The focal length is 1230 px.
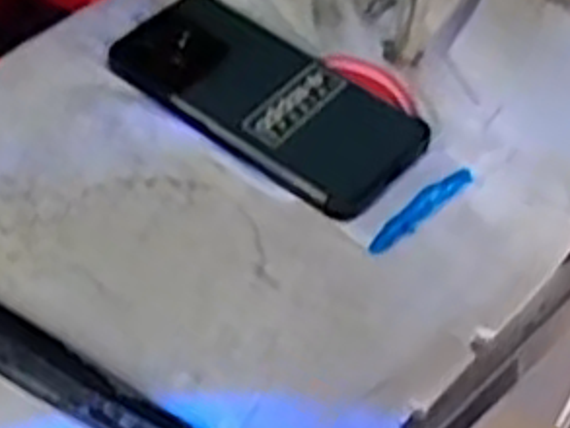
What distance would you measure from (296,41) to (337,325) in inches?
7.70

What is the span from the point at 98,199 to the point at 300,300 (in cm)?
11.5

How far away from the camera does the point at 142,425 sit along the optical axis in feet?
1.698

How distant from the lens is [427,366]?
57.4 cm

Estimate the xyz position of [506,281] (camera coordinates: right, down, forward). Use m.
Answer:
(0.109, 0.033, 0.612)

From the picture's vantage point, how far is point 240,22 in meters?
0.684

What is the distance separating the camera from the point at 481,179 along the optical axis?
2.074ft

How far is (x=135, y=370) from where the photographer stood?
1.807 feet

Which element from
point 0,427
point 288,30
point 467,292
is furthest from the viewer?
point 288,30

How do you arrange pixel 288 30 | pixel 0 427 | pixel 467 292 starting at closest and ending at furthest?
pixel 0 427
pixel 467 292
pixel 288 30

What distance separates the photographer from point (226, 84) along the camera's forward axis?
0.648 m

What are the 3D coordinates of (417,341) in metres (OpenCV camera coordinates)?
(0.062, 0.059, 0.580)

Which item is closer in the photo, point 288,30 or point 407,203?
point 407,203

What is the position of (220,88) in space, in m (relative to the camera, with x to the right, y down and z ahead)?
(-0.034, -0.066, 0.646)

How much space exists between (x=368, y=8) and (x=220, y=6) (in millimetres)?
83

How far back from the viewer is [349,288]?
587 millimetres

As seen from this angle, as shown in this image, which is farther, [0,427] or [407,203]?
[407,203]

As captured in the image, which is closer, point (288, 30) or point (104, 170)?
point (104, 170)

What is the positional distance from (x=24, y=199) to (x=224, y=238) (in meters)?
0.102

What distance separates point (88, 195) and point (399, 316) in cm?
16.4

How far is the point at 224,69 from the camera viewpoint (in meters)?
0.659

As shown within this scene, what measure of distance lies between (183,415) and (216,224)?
4.31 inches

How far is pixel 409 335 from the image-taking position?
22.76 inches
